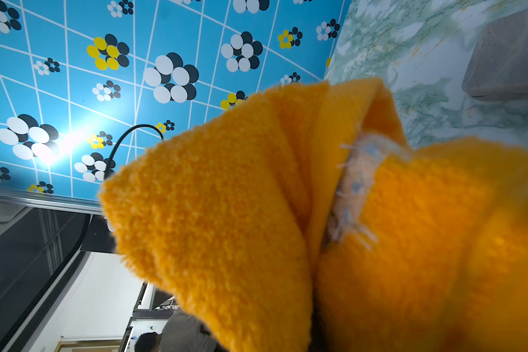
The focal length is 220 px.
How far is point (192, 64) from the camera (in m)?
0.638
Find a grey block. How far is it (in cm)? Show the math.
Location: (517, 67)
Opposite edges: (515, 13), (515, 99)
Span in the image = 99 − 13 = 86 px
Physical span ≈ 8.1 cm
Depth = focal length × physical span / span in the image = 220 × 8.1 / 86 = 20.7 cm
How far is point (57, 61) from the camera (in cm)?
58.9
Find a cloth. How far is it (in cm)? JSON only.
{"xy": [438, 296], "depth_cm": 5.0}
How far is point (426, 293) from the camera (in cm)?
5.1
